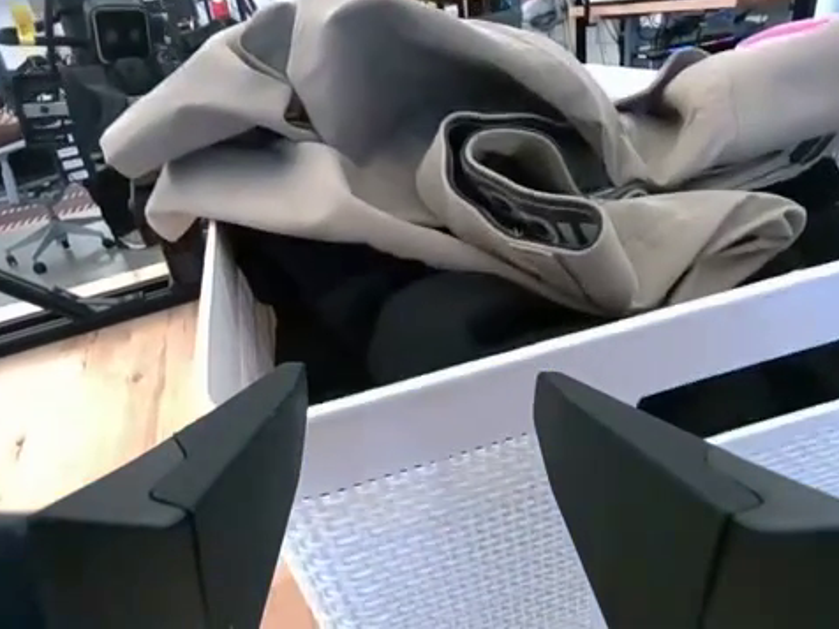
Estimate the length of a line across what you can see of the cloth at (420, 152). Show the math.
Real span ≈ 32.9 cm
Edge pixels: (103, 139), (804, 168)
Span in the image = √((804 - 103)² + (168 - 139)²) = 702 px
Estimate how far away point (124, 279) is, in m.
0.859
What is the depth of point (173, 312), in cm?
73.8
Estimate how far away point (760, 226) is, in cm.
22.4
